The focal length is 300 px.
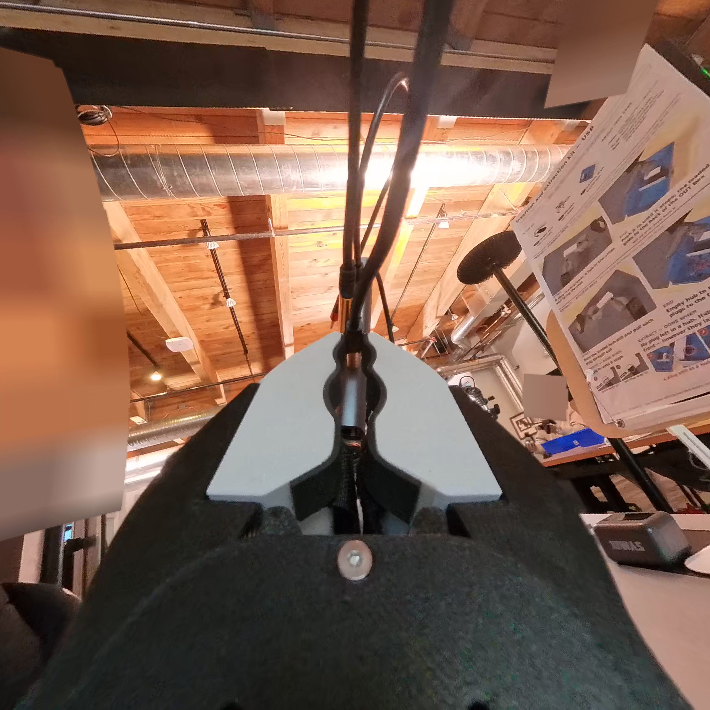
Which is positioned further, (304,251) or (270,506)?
(304,251)

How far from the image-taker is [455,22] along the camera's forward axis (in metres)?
1.875

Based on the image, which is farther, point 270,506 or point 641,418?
point 641,418

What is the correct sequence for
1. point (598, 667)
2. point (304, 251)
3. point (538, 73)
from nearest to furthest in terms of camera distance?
point (598, 667) < point (538, 73) < point (304, 251)

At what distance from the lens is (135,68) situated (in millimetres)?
1179

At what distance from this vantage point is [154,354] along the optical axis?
4.078 metres

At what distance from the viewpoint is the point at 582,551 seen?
2.17 inches

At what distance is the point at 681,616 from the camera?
0.271 m

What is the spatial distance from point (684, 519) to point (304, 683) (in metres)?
0.701

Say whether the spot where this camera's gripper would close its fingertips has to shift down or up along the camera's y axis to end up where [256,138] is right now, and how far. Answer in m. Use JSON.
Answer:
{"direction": "up", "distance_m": 1.611}

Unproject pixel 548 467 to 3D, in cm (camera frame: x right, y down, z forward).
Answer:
(140.0, 81.6, 215.8)

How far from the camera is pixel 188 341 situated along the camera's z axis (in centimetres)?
338.9

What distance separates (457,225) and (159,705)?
13.909 feet

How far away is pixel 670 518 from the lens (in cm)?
37.6

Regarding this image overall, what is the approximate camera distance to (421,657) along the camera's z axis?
4.0cm

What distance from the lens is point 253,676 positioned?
0.126 feet

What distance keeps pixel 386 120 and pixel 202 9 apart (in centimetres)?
130.5

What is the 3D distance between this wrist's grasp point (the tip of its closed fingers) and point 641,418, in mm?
438

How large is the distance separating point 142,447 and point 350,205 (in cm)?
556.0

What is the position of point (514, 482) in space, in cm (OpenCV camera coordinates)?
(3.6, 2.9, 6.7)

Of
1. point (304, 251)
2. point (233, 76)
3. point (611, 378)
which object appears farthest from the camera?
point (304, 251)

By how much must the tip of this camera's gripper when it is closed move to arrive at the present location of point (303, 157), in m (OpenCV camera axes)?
(-0.302, -1.146, 1.598)

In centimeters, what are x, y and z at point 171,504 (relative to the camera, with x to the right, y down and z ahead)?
(-3.8, 3.1, 6.2)

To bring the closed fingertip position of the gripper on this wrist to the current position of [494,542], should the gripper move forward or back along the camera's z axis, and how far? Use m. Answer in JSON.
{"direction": "back", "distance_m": 0.089}

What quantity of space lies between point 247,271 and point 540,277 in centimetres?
327.2

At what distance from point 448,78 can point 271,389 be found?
93.38 inches

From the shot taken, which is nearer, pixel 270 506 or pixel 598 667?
pixel 598 667
